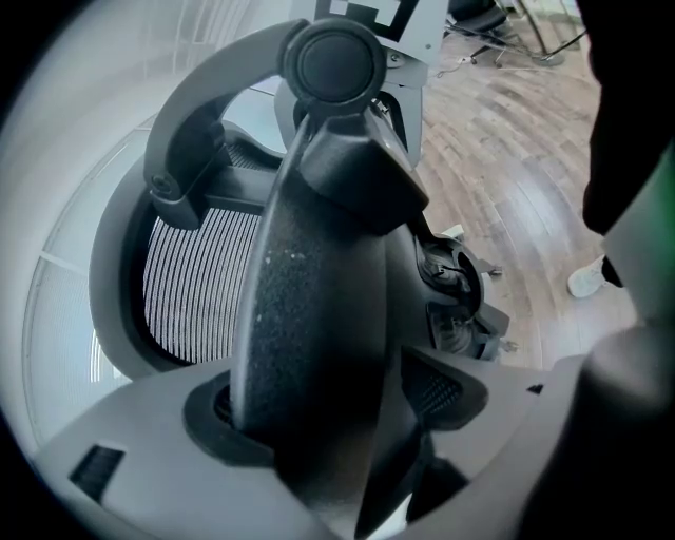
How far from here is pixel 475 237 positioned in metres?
0.720

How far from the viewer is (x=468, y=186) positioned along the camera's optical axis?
0.761 meters

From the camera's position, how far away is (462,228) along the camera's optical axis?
0.780 meters

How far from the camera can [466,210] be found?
77.0 cm

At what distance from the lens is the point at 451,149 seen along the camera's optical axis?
856 millimetres

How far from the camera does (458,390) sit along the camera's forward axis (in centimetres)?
6.2

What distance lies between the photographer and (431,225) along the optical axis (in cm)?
94.5

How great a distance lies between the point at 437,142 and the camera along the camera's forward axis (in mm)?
961

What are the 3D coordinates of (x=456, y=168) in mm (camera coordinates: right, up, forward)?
(818, 708, 833)

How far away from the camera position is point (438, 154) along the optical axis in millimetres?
950
